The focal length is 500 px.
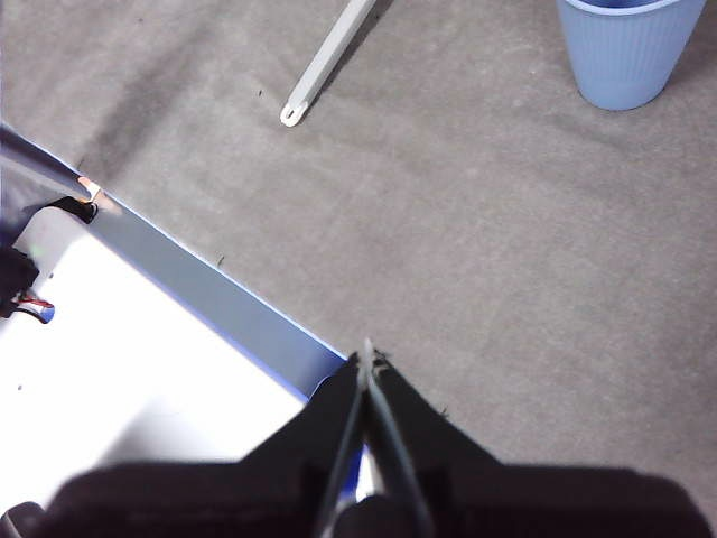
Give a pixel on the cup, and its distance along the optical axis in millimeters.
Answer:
(623, 47), 259 millimeters

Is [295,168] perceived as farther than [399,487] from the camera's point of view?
Yes

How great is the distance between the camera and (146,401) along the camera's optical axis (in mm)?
406

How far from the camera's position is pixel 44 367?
45.6 centimetres

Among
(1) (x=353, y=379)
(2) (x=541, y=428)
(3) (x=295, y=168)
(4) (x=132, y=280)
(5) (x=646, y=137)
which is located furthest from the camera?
(4) (x=132, y=280)

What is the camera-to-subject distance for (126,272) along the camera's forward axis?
0.451m

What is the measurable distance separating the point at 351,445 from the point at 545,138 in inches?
11.92

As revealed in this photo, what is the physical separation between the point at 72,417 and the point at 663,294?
45.7 centimetres

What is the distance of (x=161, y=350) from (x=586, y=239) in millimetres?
331

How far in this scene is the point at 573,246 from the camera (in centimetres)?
32.2

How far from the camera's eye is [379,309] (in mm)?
357

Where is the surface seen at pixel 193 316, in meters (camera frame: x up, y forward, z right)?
(-0.040, 0.413, -0.142)

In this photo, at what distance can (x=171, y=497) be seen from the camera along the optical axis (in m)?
0.053

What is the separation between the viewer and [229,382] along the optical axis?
15.11 inches

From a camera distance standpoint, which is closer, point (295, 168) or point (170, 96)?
point (295, 168)

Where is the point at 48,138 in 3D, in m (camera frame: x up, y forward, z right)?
(0.139, 0.546, -0.343)

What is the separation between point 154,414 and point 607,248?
352 millimetres

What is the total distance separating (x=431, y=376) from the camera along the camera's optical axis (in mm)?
331
